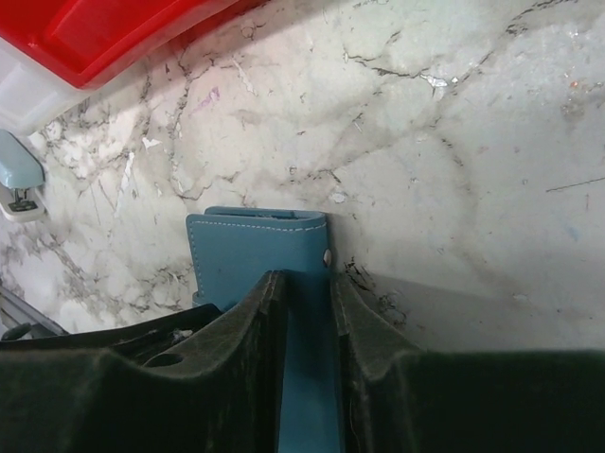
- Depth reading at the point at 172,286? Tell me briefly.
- That's 24 centimeters.
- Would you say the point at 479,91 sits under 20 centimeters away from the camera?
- yep
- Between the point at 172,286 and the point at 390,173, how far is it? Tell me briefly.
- Looks like 16 centimeters.
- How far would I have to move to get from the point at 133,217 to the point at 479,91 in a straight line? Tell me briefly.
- Straight line: 22 centimeters.
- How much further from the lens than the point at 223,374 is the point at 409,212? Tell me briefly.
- 6 centimeters more distance.
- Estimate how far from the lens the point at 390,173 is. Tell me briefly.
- Around 13 centimeters.
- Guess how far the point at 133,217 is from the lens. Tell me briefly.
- It's about 26 centimeters away.
